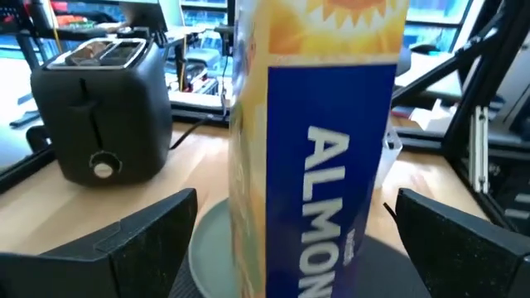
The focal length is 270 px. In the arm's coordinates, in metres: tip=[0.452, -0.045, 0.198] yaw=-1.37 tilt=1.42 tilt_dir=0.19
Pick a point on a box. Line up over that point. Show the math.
Box: pixel (319, 45)
Where the gripper would land: (292, 198)
Gap right in the image ~ 0.002 m
Gap up in the image ~ 0.004 m
Image right, in the arm's axes = (cos(yaw), sin(yaw)) = (cos(-1.37), sin(-1.37)) = (0.199, -0.980)
Image up, in the arm's axes = (-sin(yaw), cos(yaw)) = (0.980, 0.199)
Move = gap right * image right + gap up * image up = 0.002 * (0.199, -0.980) + 0.004 * (0.980, 0.199) = (0.004, -0.001) m
New position = tip + move = (0.452, -0.045) + (0.004, -0.001) = (0.456, -0.046) m
Length of the move = sqrt(0.004**2 + (-0.001)**2) = 0.004 m
Lined up before the move (within 0.02 m)? 0.004 < 0.02, so yes
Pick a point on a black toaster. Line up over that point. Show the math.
Black toaster: pixel (100, 90)
Where the gripper would land: (292, 198)
Gap right in the image ~ -0.214 m
Gap up in the image ~ 0.236 m
Image right, in the arm's axes = (cos(yaw), sin(yaw)) = (cos(-1.37), sin(-1.37)) = (0.199, -0.980)
Image up, in the arm's axes = (-sin(yaw), cos(yaw)) = (0.980, 0.199)
Move = gap right * image right + gap up * image up = -0.214 * (0.199, -0.980) + 0.236 * (0.980, 0.199) = (0.189, 0.257) m
New position = tip + move = (0.452, -0.045) + (0.189, 0.257) = (0.641, 0.212) m
Length of the move = sqrt(0.189**2 + 0.257**2) = 0.319 m
Lined up before the move (within 0.02 m)? 0.319 >= 0.02, so no
